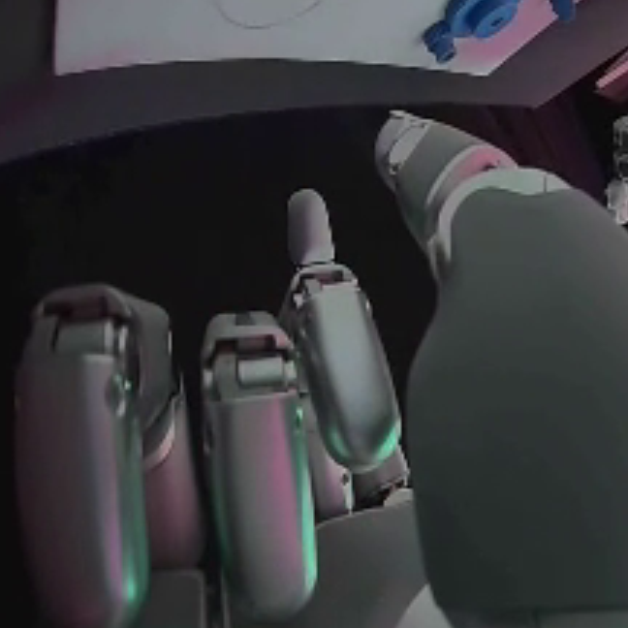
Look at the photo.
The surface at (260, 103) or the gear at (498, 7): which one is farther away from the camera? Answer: The surface at (260, 103)
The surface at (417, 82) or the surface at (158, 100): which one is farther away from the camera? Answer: The surface at (417, 82)
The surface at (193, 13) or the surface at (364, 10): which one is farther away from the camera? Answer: The surface at (364, 10)
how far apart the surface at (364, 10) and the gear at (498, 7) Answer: 9.1 cm
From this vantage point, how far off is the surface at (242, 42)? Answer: 18.8 cm
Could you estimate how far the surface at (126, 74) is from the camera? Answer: 17.4 cm
